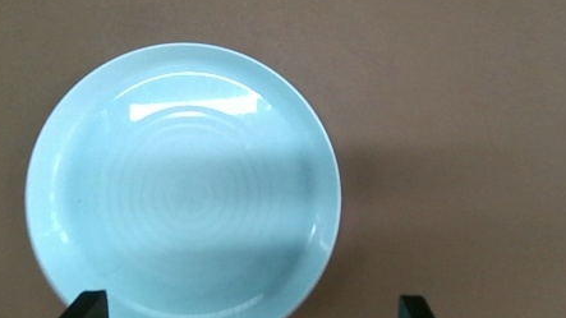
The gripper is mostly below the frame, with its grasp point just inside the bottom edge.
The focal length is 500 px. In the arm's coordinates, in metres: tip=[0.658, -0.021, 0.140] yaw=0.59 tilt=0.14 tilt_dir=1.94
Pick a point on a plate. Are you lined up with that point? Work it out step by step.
Plate: at (183, 188)
Spot straight below the gripper: (264, 228)
Gap right in the picture ≈ -0.050 m
Gap up in the picture ≈ 0.026 m
Picture right, in the arm's axes = (cos(yaw), sin(yaw)) = (cos(0.59), sin(0.59)) = (0.831, 0.556)
Picture up, in the arm's axes = (-sin(yaw), cos(yaw)) = (-0.556, 0.831)
Move = gap right * picture right + gap up * picture up = -0.050 * (0.831, 0.556) + 0.026 * (-0.556, 0.831) = (-0.056, -0.006) m
Target = tip + move = (0.658, -0.021) + (-0.056, -0.006) = (0.602, -0.027) m
Distance to move = sqrt((-0.056)^2 + (-0.006)^2) = 0.056 m
Lined up (within 0.02 m)? 0.056 >= 0.02, so no
